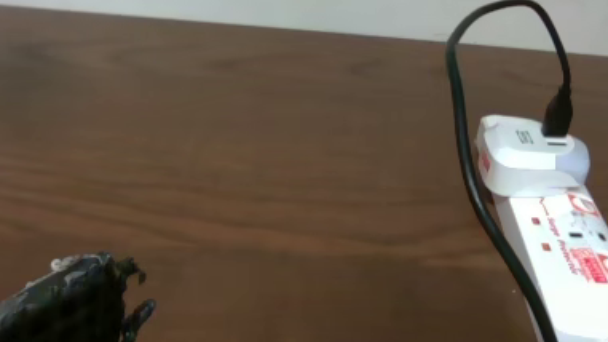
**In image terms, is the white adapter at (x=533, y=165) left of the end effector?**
No.

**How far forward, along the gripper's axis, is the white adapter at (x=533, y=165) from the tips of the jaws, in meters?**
0.224

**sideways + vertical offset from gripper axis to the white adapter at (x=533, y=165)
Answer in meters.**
right 0.105, then down 0.102

